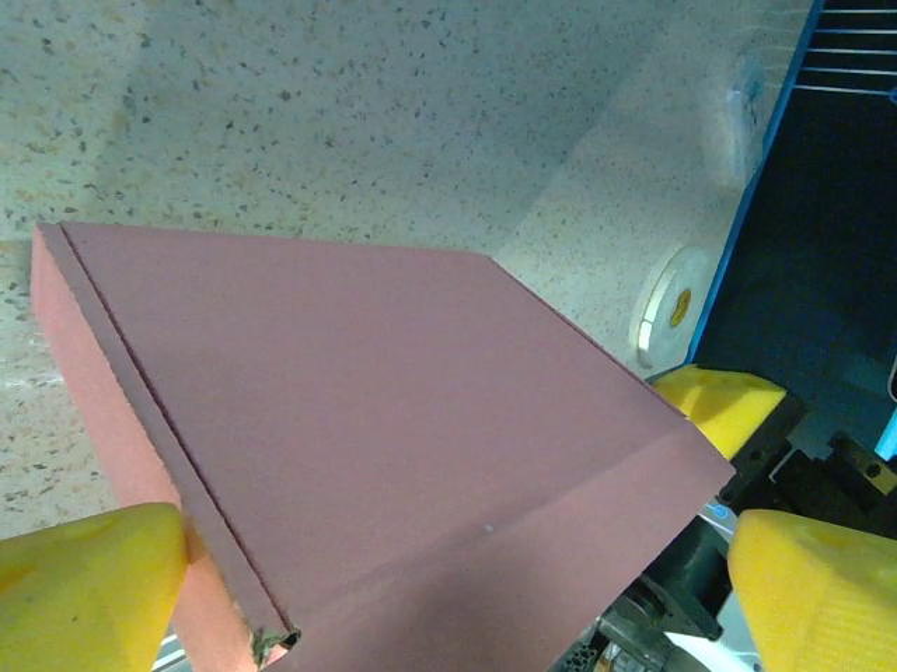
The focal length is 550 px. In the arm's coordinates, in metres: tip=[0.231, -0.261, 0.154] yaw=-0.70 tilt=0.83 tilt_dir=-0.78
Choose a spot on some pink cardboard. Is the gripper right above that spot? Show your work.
Pink cardboard: at (418, 475)
Spot straight below the gripper: (314, 427)
Gap right in the image ~ 0.013 m
Gap up in the image ~ -0.011 m
Image right, in the arm's axes = (cos(yaw), sin(yaw)) = (cos(-0.70), sin(-0.70)) = (0.765, -0.644)
Image up, in the arm's axes = (-sin(yaw), cos(yaw)) = (0.644, 0.765)
Move = gap right * image right + gap up * image up = 0.013 * (0.765, -0.644) + (-0.011) * (0.644, 0.765) = (0.003, -0.017) m
Target = tip + move = (0.231, -0.261) + (0.003, -0.017) = (0.234, -0.278) m
Distance to move = sqrt(0.003**2 + (-0.017)**2) = 0.017 m
Lined up (within 0.02 m)? 0.017 < 0.02, so yes
